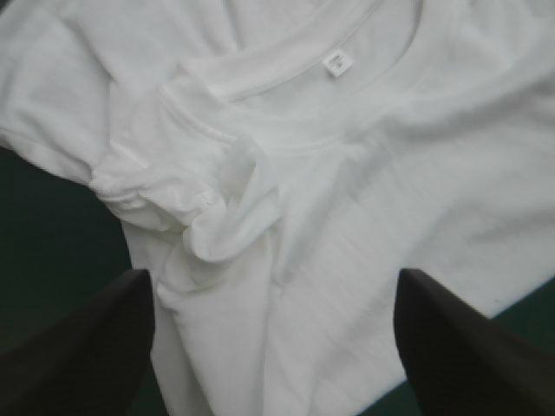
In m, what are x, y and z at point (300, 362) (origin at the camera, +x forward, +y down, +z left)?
(0.255, 0.105, -0.016)

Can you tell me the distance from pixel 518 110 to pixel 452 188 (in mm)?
71

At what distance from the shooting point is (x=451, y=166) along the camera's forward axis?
283 mm

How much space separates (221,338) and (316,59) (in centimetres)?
17.4

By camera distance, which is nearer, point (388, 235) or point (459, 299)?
point (459, 299)

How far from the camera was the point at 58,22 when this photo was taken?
24.6 centimetres

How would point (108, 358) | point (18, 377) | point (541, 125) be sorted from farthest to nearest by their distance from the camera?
1. point (541, 125)
2. point (108, 358)
3. point (18, 377)

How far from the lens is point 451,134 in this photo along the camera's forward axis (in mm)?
282

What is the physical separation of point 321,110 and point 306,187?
4.9 centimetres

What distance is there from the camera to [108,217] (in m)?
0.25

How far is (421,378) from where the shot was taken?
0.338 ft

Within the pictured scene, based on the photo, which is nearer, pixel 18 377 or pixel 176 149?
pixel 18 377

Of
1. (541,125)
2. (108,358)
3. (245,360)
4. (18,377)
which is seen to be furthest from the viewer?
(541,125)

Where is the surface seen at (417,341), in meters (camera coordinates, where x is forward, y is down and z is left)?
(0.104, 0.038, -0.035)

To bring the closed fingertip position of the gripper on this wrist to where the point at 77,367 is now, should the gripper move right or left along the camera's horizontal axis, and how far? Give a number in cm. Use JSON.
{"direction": "left", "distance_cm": 3.7}

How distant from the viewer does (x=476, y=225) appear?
0.28m

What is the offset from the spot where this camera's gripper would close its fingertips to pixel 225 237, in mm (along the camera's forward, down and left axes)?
(99, -5, 27)

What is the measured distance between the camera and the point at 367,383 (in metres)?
0.27

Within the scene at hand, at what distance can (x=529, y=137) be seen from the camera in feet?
0.96

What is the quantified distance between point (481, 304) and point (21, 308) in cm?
28.1

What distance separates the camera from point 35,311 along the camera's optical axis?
0.804ft

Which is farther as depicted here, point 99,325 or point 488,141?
point 488,141

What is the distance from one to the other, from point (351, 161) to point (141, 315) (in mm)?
188

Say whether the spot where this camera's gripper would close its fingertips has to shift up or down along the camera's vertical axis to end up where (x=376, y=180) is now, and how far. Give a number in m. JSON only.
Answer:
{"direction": "up", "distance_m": 0.035}

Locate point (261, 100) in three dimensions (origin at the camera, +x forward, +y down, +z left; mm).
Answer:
(263, -53, 8)

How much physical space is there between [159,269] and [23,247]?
0.08 m

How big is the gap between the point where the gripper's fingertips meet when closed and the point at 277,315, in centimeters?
14.4
